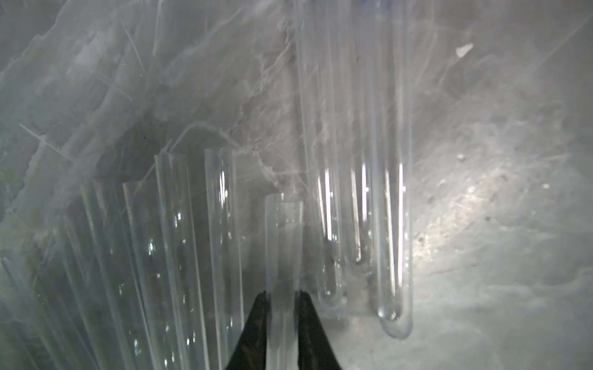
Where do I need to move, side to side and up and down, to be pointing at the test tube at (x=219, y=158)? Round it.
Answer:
0.04m left, 0.05m up.
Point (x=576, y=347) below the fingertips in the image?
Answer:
Yes.
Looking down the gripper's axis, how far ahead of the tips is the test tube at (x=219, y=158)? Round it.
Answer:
0.04m.
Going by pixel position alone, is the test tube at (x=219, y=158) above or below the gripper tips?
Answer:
Above.
